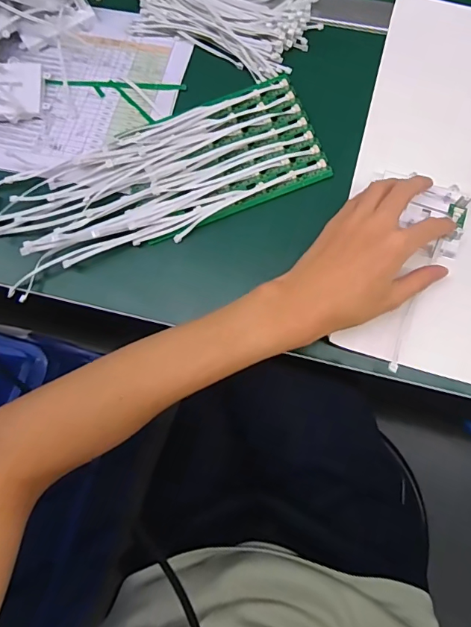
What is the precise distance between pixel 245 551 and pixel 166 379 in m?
0.242

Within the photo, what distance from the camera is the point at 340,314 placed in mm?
321

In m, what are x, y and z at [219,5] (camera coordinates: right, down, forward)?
(-0.016, -0.319, 0.409)

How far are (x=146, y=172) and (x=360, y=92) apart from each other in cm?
23.0

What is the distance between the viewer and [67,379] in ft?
1.123

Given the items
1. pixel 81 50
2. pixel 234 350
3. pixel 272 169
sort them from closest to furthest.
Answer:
1. pixel 234 350
2. pixel 272 169
3. pixel 81 50

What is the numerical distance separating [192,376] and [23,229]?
225 millimetres

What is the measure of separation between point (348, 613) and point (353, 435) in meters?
0.145

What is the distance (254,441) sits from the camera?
1.591ft

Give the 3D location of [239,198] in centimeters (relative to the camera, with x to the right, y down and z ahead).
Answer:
(0.6, -11.1, 40.2)

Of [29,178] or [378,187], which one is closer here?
[378,187]

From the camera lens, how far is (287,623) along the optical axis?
423mm

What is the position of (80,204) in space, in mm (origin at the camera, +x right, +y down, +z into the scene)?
(-140, -105, 413)

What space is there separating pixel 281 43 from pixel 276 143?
0.357ft

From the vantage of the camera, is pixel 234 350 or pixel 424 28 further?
pixel 424 28

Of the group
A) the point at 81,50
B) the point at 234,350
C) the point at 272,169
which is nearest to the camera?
the point at 234,350

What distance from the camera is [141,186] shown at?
0.410 m

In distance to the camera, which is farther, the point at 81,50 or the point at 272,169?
the point at 81,50

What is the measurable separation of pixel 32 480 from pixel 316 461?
24.6cm

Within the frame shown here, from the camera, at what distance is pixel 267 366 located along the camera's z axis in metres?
0.484

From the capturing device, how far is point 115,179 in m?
0.411

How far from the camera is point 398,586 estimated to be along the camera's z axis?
0.482 m

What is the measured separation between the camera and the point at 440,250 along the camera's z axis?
366 mm
